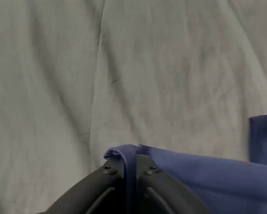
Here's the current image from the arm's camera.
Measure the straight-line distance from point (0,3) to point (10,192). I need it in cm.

Roughly 24.1 centimetres

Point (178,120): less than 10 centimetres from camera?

No

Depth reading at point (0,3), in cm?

Roughly 20.4 centimetres

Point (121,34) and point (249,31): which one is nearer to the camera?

Point (121,34)

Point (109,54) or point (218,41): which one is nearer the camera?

Point (109,54)

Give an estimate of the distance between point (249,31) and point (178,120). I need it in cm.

Roughly 20.5 centimetres

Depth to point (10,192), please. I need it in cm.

Roughly 12.1 centimetres

